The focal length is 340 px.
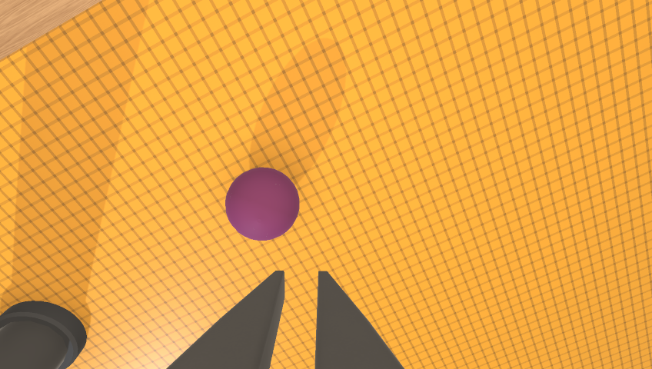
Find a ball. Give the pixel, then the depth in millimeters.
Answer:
[262, 204], 277 millimeters

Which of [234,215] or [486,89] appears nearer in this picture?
[234,215]

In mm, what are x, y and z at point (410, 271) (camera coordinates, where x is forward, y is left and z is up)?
(391, -98, -101)

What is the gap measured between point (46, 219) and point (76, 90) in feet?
0.451

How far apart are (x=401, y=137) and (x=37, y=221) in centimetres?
36.9

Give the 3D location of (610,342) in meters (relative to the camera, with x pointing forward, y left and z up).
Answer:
(0.460, -0.387, -0.215)

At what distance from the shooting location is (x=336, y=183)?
13.53 inches

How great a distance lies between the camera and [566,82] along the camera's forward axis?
1.059 ft

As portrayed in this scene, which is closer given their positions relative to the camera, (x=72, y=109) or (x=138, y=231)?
(x=72, y=109)

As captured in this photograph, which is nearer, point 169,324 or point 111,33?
point 111,33

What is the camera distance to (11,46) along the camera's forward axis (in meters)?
0.916

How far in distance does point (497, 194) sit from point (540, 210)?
2.27 inches

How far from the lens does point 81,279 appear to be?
1.190 feet

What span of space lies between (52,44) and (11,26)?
3.025 feet

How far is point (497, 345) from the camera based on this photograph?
1.462 feet

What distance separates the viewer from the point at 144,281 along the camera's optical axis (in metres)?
0.370

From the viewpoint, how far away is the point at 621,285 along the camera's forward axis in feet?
1.388

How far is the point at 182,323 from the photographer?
39.4 cm
